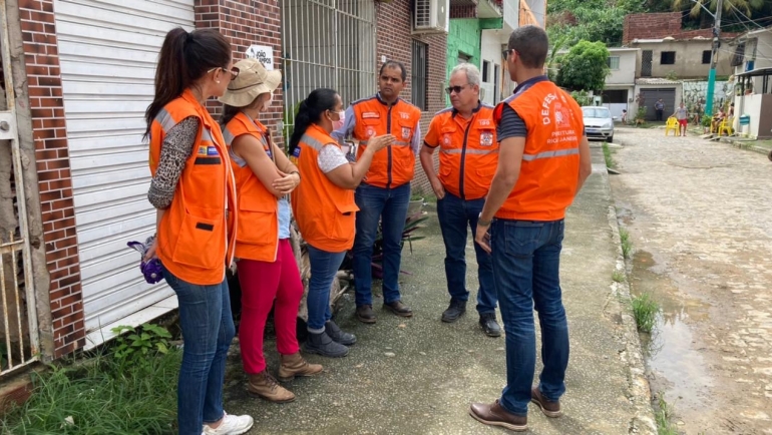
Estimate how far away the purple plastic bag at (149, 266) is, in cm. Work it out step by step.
Opposite edges: (141, 242), (152, 284)
Real span ≈ 18.4 cm
Apparent span = √((152 − 141)² + (284 − 242)²) = 43 px
Focal length ≈ 590 px
Depth = focal length × real span / apparent span = 590 × 18.4 / 43 = 252.5 cm
